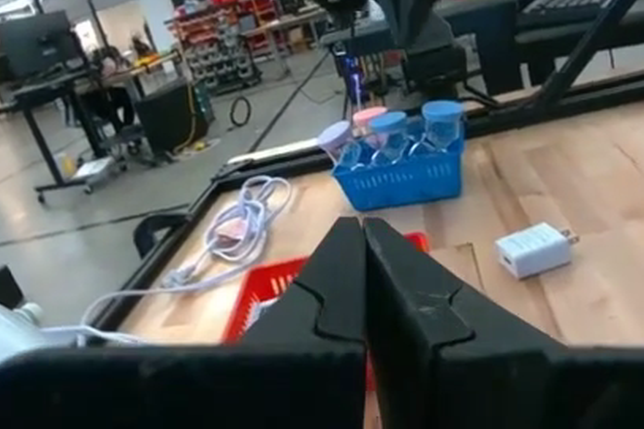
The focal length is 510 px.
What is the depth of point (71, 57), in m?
3.82
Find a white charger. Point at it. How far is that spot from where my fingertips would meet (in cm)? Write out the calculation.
Where the fingertips would meet: pixel (367, 238), depth ≈ 11.0 cm
White charger: pixel (534, 249), depth ≈ 41.0 cm
Ahead = object depth - fingertip depth = 41.0 - 11.0 = 30.0 cm
Right of the fingertips ≈ 16.2 cm
Down from the fingertips ≈ 6.1 cm
Straight-line distance = √(ahead² + right² + down²) = √(30.0² + 16.2² + 6.1²) = 34.6 cm
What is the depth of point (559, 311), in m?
0.37
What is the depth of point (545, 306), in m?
0.38
